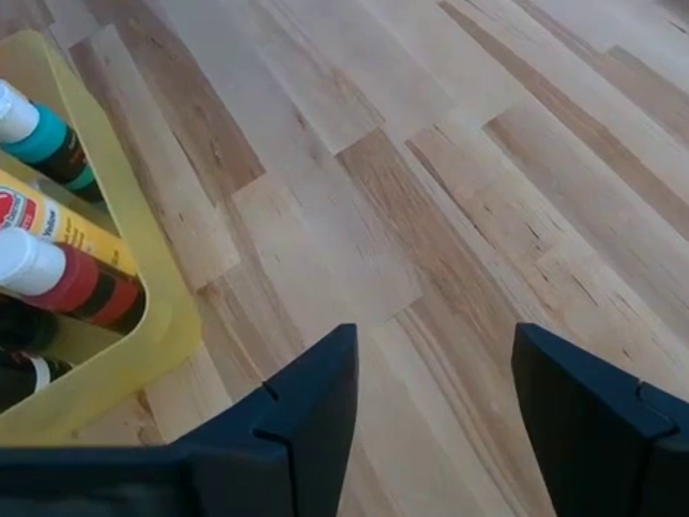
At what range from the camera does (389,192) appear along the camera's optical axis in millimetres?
305

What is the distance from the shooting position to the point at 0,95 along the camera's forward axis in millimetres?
270

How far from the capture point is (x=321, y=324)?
0.929 feet

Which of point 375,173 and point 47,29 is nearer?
point 375,173

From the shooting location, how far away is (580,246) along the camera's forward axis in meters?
0.260

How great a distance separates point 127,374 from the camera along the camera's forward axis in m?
0.267

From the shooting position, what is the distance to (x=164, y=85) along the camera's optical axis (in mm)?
392

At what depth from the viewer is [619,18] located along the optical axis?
1.018ft

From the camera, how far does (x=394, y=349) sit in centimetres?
26.6

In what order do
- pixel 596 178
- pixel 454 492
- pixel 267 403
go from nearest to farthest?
pixel 267 403 < pixel 454 492 < pixel 596 178

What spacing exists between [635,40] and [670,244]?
6.00 inches

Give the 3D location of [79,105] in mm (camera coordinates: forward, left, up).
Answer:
(331, 174, 101)

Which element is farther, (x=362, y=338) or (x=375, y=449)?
(x=362, y=338)

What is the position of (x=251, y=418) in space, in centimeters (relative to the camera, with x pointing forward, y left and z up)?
(6.4, 1.2, -2.1)

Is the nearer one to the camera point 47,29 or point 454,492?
point 454,492

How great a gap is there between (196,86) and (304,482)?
376 millimetres

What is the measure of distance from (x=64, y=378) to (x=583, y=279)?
26.9 centimetres

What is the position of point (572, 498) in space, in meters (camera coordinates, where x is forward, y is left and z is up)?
(0.073, -0.037, -0.040)

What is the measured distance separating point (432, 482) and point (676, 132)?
0.253m

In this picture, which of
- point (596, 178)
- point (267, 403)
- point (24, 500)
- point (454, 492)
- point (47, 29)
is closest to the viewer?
point (24, 500)

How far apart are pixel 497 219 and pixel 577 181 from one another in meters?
0.055

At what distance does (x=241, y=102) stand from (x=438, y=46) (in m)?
0.153

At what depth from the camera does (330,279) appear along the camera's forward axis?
0.293 metres
